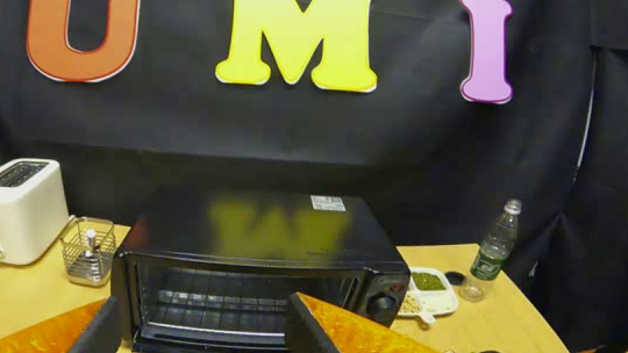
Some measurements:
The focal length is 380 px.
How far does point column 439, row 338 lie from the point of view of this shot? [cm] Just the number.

50.7

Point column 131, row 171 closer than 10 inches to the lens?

no

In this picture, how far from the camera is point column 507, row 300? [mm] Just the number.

604

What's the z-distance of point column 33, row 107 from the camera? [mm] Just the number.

596

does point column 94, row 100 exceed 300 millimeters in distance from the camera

yes

